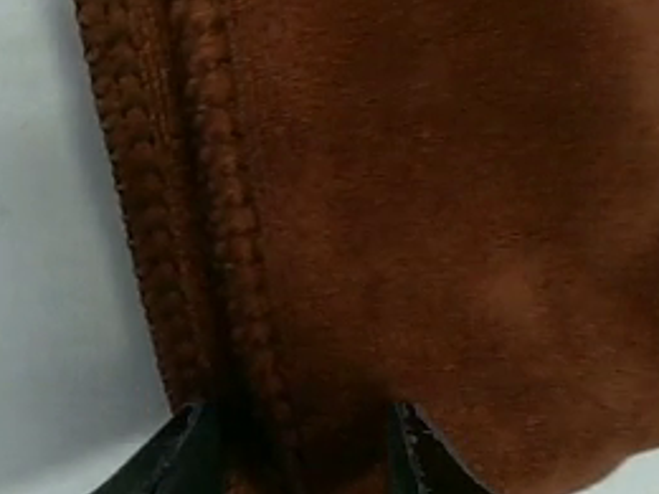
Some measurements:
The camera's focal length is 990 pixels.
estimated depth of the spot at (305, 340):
147 mm
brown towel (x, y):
(546, 13)
